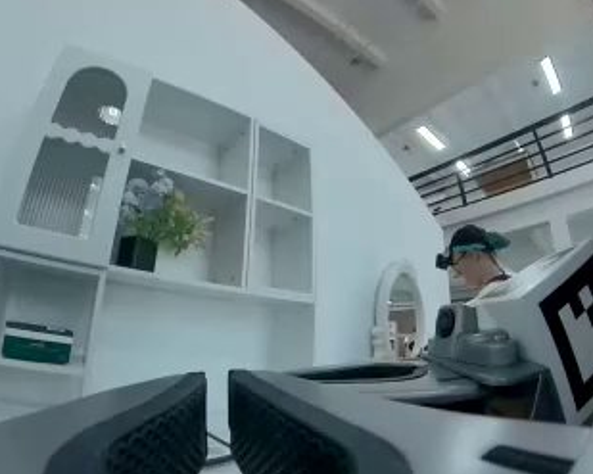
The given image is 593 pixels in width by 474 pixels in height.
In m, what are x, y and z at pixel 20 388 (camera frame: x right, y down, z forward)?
(-0.748, 0.454, 0.520)

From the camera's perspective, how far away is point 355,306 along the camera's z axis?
156.9 cm

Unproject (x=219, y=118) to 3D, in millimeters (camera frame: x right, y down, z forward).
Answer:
(-270, -450, 1011)

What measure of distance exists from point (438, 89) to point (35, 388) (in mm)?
6756

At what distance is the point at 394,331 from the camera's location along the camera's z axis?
1.753 m

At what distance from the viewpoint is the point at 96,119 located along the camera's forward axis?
0.634 metres

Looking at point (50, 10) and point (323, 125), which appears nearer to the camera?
point (50, 10)

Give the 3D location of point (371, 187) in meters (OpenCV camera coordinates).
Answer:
(0.502, -0.327, 1.976)

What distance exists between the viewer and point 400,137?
600.9 cm

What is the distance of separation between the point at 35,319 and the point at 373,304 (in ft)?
5.267

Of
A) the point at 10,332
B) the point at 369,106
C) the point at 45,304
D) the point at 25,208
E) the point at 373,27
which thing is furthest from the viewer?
the point at 369,106

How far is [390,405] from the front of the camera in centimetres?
8.4

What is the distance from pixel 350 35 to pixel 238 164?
5582 millimetres

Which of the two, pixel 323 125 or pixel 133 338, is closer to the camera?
pixel 133 338

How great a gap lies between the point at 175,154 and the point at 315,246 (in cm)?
64.0

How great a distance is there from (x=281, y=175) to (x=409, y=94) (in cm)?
552.3

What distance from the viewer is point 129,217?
2.172ft

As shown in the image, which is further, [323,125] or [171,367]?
[323,125]

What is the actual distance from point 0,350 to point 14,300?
0.213 metres

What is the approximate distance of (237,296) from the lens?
0.913 meters

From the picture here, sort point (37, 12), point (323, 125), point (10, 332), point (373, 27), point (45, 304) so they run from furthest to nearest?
point (373, 27)
point (323, 125)
point (37, 12)
point (45, 304)
point (10, 332)

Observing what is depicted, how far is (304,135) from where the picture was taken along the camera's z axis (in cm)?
162.4

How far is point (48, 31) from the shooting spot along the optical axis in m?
0.752
